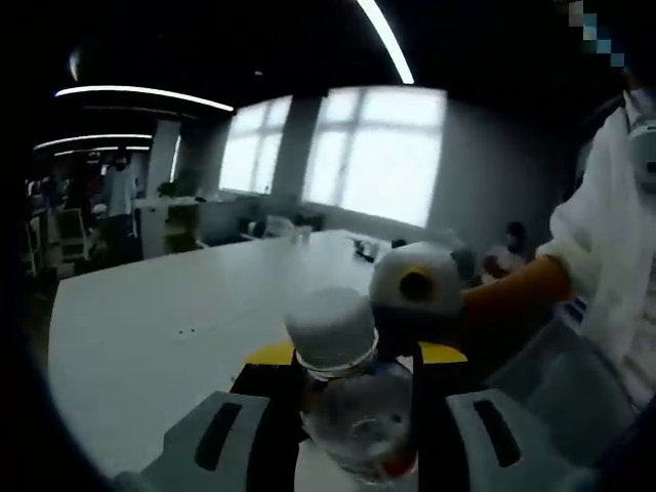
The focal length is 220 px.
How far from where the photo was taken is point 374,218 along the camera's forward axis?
8.723 ft

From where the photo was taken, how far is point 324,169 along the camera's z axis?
2.86 metres

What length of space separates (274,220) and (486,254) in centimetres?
235.0

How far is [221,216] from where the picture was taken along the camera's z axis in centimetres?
198.8

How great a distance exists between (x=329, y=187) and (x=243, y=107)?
297.6 centimetres

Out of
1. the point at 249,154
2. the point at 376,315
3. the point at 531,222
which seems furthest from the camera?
the point at 249,154

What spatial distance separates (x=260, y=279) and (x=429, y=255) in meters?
0.76

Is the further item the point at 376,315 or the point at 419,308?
the point at 376,315

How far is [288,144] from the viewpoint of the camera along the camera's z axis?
3045mm

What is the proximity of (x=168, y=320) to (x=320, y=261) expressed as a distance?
0.81 m

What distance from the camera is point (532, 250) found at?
190.7cm

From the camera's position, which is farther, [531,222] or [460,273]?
[531,222]

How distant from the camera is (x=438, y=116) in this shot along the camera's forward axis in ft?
7.00

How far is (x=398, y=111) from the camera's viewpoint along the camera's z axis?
7.615ft

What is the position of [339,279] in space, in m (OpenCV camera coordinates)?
(-0.045, 0.115, 0.951)

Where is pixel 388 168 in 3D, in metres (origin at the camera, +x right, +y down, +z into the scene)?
(0.476, -1.035, 2.502)

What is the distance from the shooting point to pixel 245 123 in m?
3.41

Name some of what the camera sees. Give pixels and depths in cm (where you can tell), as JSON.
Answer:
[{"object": "clear water bottle", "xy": [354, 411]}, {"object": "white cap", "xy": [330, 328], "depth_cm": 8.5}, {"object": "white table", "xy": [154, 339]}]
